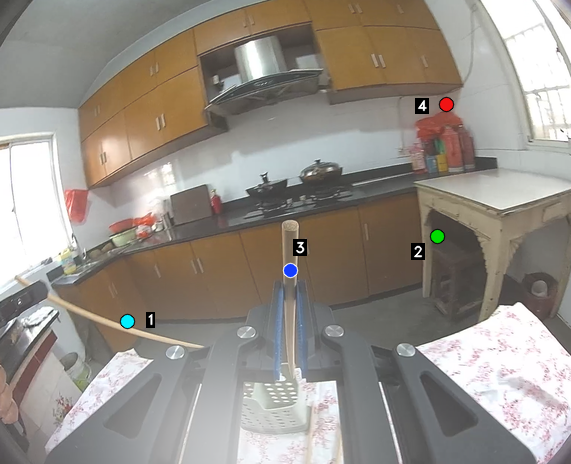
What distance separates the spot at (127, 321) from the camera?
5 feet
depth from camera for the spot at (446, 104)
5 feet
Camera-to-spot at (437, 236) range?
4 feet
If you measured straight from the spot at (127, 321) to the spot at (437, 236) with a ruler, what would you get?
8 feet
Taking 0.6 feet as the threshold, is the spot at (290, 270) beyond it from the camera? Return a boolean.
false
